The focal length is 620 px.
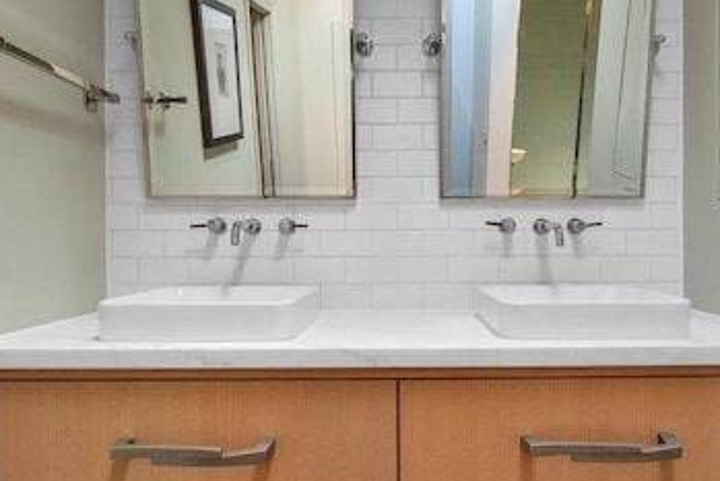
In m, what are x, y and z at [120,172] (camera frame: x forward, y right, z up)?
(1.89, -0.70, 0.20)

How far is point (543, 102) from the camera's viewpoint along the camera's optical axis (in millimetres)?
1771

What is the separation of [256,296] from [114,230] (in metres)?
0.51

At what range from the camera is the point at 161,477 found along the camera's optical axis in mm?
1191

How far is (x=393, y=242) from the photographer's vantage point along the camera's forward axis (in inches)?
72.5

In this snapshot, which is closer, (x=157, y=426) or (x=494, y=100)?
(x=157, y=426)

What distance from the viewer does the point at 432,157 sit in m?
1.83

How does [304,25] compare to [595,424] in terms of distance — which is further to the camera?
[304,25]

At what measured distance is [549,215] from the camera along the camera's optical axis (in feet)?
5.95

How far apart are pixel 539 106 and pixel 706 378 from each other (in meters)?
0.93

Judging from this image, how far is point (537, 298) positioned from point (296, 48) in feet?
3.22

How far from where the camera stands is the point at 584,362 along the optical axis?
1.12 m

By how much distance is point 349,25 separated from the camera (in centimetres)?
177

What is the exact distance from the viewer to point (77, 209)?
1716 millimetres

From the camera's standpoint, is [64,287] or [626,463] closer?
[626,463]

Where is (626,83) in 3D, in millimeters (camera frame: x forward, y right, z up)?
(1762, 786, 462)

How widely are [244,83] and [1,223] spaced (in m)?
0.75

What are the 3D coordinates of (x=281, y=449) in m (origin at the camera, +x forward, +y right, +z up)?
(1.18, -0.14, -0.39)

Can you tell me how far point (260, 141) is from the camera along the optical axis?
1.84 metres

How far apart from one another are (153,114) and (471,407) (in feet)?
4.12

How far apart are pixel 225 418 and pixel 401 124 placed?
3.29 feet
